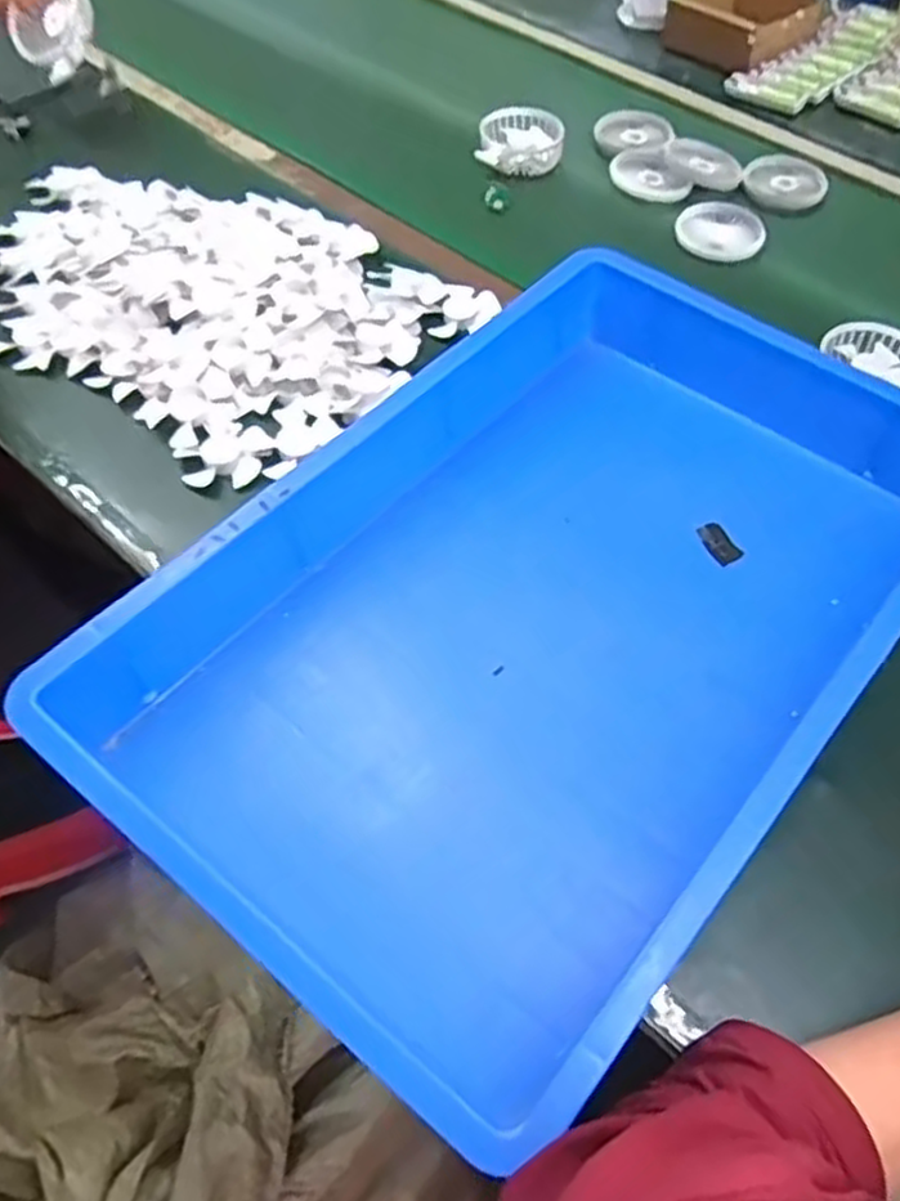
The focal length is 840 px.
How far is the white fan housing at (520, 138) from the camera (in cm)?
89.9
